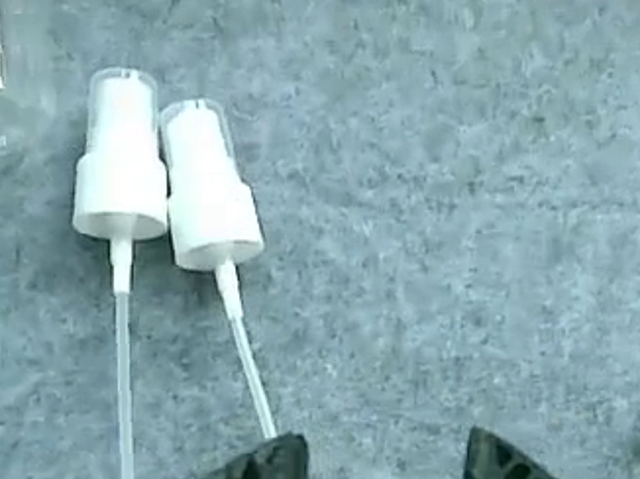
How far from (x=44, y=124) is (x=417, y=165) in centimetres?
10.3

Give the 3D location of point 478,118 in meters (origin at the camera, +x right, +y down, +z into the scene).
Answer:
(0.047, -0.036, 0.266)

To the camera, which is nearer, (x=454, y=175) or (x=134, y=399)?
(x=134, y=399)

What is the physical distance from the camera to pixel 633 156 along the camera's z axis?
0.271 metres

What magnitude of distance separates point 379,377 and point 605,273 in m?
0.077

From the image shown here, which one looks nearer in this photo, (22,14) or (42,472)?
(42,472)

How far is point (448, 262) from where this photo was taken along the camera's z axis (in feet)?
0.825

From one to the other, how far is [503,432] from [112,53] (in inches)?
5.91

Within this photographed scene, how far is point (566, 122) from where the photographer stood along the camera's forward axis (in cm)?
27.0

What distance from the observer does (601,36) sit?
0.281 m

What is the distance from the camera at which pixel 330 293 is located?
243 millimetres

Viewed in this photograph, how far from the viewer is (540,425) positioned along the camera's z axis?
0.797 feet

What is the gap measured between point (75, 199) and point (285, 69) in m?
0.072

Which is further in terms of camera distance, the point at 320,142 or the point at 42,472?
the point at 320,142

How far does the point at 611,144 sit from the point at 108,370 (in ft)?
0.535

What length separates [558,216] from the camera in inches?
10.29

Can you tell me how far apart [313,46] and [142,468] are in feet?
0.419

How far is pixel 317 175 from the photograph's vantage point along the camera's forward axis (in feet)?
0.826

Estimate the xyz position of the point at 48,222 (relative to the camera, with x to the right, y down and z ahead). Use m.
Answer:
(-0.070, -0.004, 0.236)

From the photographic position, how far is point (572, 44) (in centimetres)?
27.8

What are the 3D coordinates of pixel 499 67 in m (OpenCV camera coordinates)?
(0.055, -0.052, 0.271)
